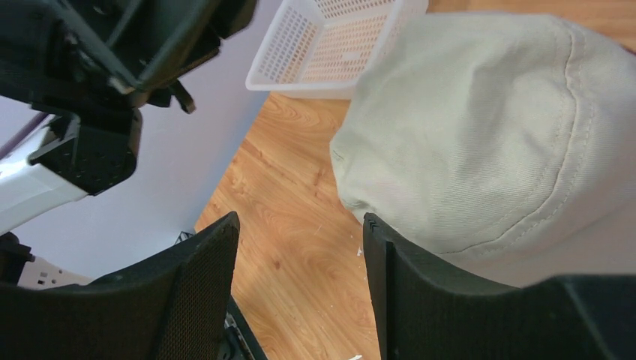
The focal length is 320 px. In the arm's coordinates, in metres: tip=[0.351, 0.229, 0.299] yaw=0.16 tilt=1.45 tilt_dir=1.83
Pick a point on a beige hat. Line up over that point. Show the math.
Beige hat: pixel (484, 140)
Where the gripper would land: (480, 306)
Error right in the image ≈ 0.079 m
Error up in the image ≈ 0.029 m
Image right, in the arm's axes = (cos(yaw), sin(yaw)) = (cos(0.16), sin(0.16)) = (0.987, 0.159)
Image up, in the arm's axes = (-sin(yaw), cos(yaw)) = (-0.159, 0.987)
Move = error right × image right + error up × image up = 0.079 × (0.987, 0.159) + 0.029 × (-0.159, 0.987) = (0.073, 0.041) m
Goal = tip + move = (0.351, 0.229) + (0.073, 0.041) = (0.424, 0.270) m
Distance to move = √(0.073² + 0.041²) = 0.084 m
Lined up already (within 0.02 m)? 0.084 ≥ 0.02, so no
